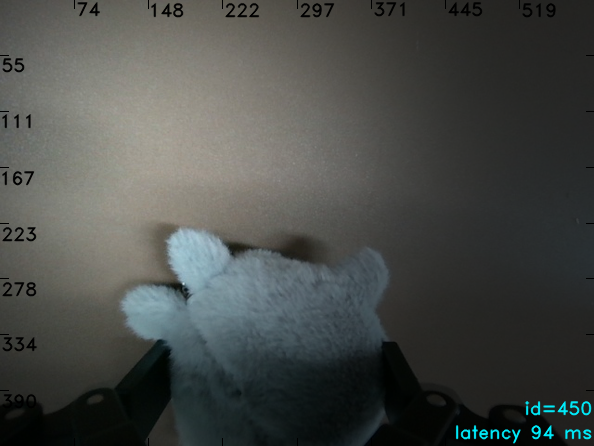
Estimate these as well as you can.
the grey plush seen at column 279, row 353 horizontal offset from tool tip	Right by 0.3 cm.
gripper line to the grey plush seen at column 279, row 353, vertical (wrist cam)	Up by 2.0 cm.
